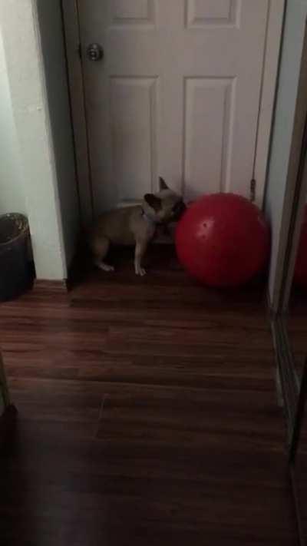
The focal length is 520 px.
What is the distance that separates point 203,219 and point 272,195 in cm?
33

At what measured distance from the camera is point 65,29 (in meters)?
2.22

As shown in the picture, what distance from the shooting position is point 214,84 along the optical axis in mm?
2295

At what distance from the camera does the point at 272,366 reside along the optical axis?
1.95 m

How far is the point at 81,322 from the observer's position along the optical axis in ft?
7.26

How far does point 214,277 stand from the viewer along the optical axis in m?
2.24

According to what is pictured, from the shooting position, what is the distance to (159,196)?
2377 millimetres

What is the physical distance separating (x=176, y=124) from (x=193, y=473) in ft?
5.06

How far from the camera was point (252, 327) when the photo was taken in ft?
7.08

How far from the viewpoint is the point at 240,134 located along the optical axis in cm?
238

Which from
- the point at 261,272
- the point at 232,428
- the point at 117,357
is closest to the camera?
the point at 232,428

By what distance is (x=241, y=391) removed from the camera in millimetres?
1844

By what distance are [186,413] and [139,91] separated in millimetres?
1439

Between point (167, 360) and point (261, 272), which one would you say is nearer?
point (167, 360)

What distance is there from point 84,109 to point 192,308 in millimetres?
1048

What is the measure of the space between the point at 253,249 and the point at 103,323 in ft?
2.31

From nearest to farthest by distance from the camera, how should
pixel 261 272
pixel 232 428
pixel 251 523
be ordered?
pixel 251 523 → pixel 232 428 → pixel 261 272

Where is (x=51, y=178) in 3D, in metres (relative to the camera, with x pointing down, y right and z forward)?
(-0.40, -0.43, 2.17)

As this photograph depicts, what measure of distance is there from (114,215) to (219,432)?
1.22m

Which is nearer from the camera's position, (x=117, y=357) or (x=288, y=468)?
(x=288, y=468)

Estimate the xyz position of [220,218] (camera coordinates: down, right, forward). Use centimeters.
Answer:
(-23, 28, 214)

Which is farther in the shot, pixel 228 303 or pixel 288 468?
pixel 228 303

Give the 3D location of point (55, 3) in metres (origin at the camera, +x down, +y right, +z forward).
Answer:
(-1.10, -0.40, 2.11)
